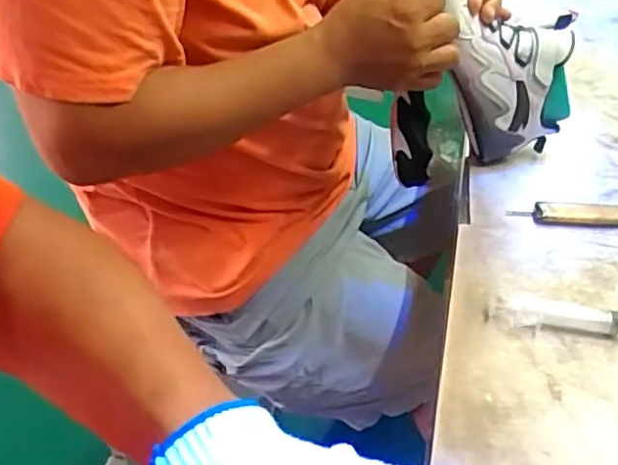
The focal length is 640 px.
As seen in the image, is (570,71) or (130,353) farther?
(570,71)

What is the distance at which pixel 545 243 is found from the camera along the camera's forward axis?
0.624 meters

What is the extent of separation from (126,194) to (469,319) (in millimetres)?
389

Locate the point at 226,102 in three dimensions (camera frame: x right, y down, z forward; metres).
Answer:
(-0.066, -0.106, 0.543)

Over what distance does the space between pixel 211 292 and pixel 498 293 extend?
341 millimetres

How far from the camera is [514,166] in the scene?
2.382ft

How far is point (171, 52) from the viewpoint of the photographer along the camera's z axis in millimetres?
556

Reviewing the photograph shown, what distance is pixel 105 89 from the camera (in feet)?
1.687

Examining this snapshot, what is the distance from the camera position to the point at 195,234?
74.7cm

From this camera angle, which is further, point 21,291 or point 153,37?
point 153,37

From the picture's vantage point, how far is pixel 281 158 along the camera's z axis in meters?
0.722

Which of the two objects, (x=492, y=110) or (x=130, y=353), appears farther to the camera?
(x=492, y=110)

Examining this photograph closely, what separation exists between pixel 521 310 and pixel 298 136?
31.9 centimetres

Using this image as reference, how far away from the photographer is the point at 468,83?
0.649 metres

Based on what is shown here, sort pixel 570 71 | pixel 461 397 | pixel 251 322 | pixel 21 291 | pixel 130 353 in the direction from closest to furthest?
pixel 130 353 → pixel 21 291 → pixel 461 397 → pixel 251 322 → pixel 570 71

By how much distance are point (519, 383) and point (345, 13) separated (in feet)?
1.144

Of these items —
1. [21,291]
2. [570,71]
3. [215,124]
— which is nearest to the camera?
[21,291]

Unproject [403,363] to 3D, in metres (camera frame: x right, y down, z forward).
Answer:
(0.115, 0.159, 0.759)

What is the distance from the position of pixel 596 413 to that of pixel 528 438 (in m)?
0.064

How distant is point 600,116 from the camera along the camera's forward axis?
32.08 inches

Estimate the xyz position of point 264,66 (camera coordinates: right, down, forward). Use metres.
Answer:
(-0.035, -0.138, 0.554)

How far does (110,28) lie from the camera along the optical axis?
500 millimetres

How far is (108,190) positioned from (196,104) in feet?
0.741
